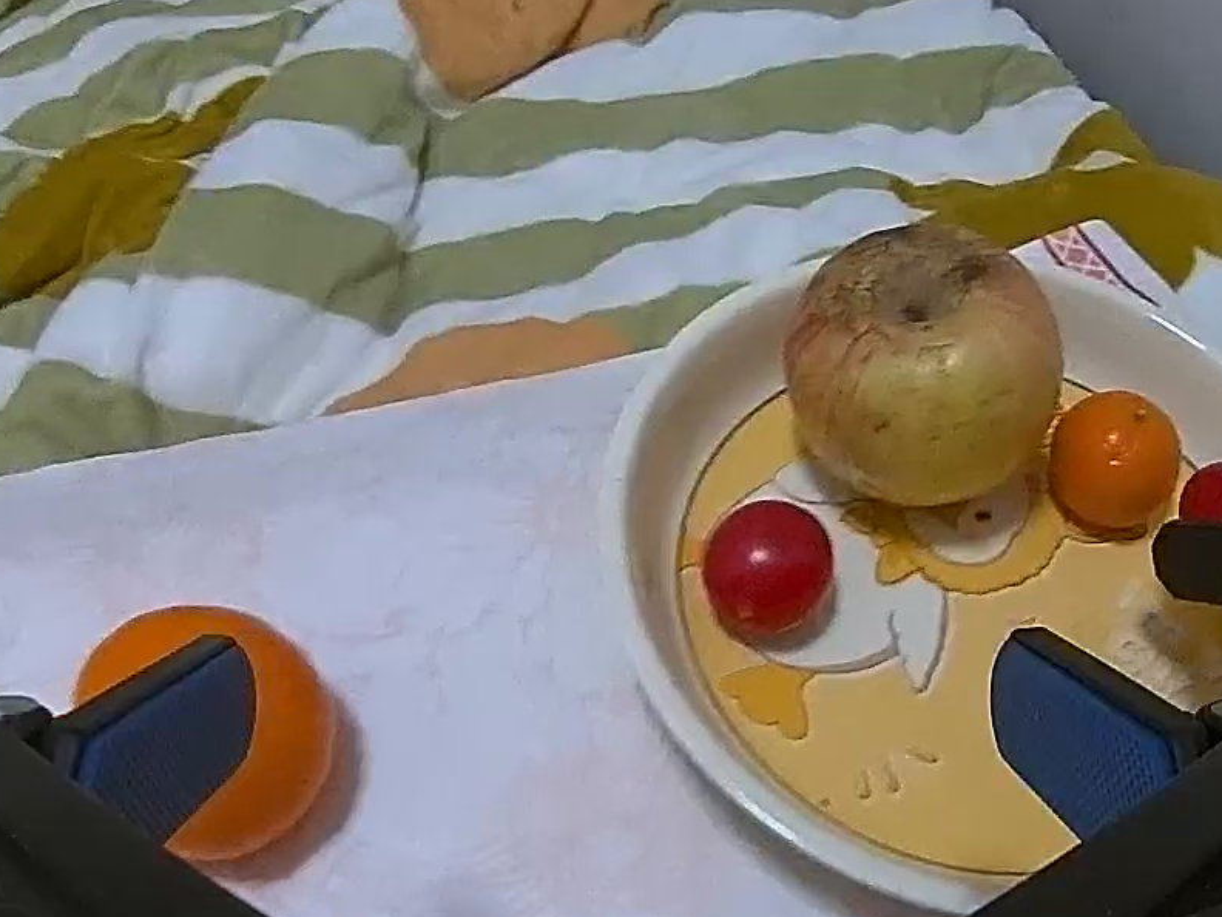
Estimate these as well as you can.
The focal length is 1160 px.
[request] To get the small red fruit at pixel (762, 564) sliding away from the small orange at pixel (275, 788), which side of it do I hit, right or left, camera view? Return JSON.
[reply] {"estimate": "left"}
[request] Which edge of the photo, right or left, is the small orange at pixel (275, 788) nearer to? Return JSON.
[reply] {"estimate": "left"}
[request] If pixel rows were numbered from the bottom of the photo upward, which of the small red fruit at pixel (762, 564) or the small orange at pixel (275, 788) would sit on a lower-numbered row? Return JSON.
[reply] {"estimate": "the small orange"}
